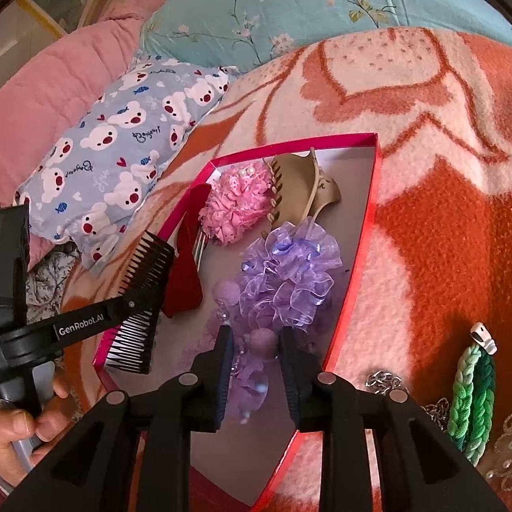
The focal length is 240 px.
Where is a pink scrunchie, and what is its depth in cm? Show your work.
Location: (238, 199)
Opposite edges: (204, 231), (269, 170)
Size in the image = sqrt((269 - 204)^2 + (231 - 170)^2) = 89 px
Physical size ≈ 8.3 cm
Distance from the camera = focal length * physical size / size in the image = 240 * 8.3 / 89 = 22.4 cm
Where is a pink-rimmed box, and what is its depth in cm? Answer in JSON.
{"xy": [241, 462], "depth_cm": 11.0}
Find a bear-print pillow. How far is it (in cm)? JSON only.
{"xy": [96, 177], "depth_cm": 35.2}
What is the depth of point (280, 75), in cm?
34.4
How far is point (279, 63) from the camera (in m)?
0.342
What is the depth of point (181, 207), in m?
0.274
